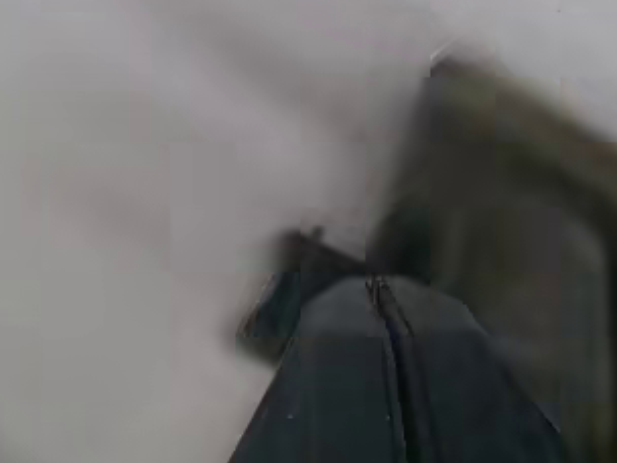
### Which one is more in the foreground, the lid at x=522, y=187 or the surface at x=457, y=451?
the surface at x=457, y=451

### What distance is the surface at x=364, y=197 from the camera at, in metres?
0.200 m

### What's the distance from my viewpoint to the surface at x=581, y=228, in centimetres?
22.9 cm

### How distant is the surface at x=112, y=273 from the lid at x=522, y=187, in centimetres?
12.6 cm

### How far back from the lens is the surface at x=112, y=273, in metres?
0.154 m

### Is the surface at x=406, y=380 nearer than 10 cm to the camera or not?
yes

